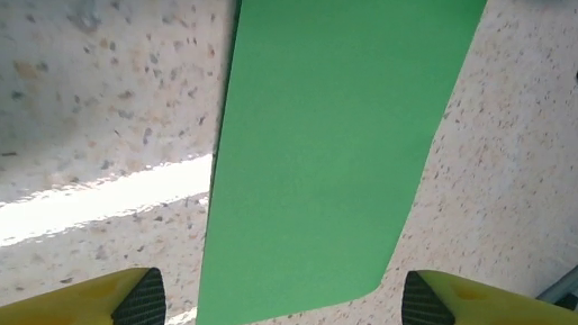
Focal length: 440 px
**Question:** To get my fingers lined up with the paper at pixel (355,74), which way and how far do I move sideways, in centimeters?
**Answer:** right by 2.7 centimeters

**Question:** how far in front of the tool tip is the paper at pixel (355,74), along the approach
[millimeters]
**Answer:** 90 millimeters

